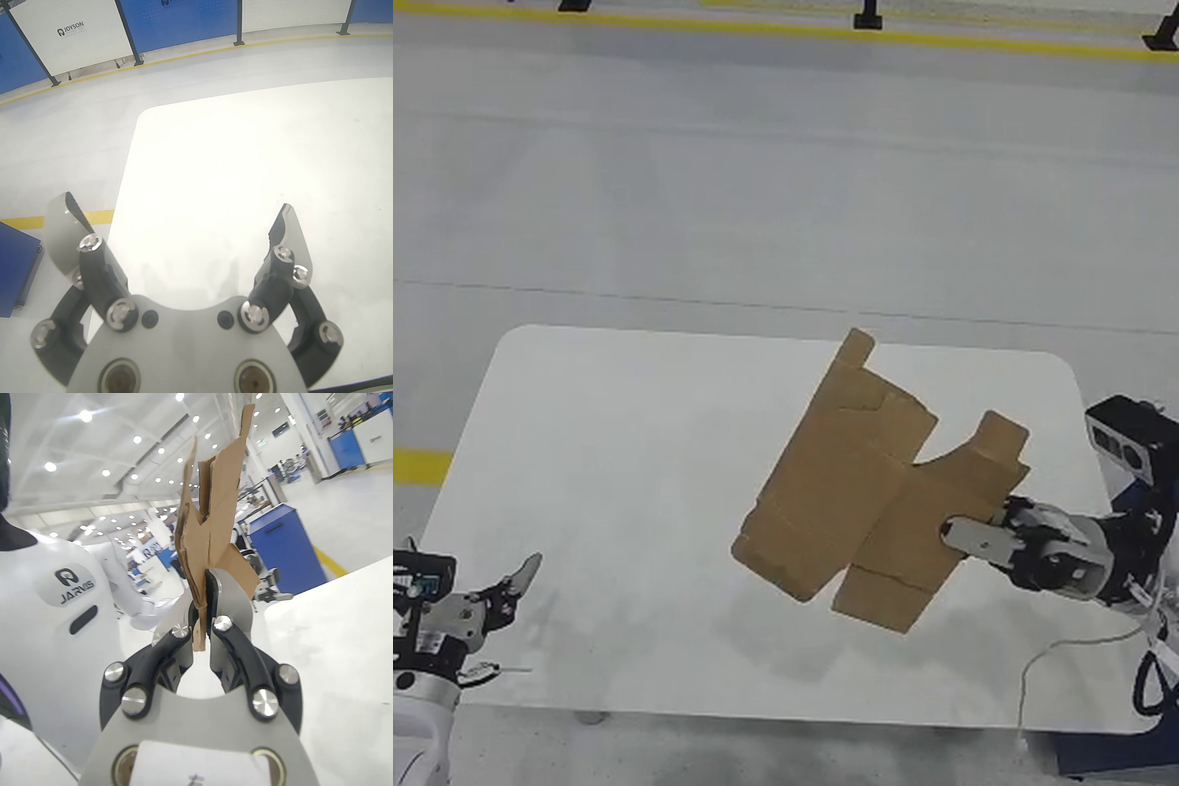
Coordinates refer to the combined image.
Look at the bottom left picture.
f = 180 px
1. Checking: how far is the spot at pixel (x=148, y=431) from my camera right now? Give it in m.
4.33
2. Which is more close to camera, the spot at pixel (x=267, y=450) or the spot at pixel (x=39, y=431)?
spot at pixel (x=39, y=431)
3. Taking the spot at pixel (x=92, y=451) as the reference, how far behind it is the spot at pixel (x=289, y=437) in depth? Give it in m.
1.26
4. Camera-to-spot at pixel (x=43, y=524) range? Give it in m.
4.21
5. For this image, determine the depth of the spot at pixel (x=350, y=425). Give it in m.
3.70
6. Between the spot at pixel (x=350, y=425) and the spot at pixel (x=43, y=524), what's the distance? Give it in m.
7.86
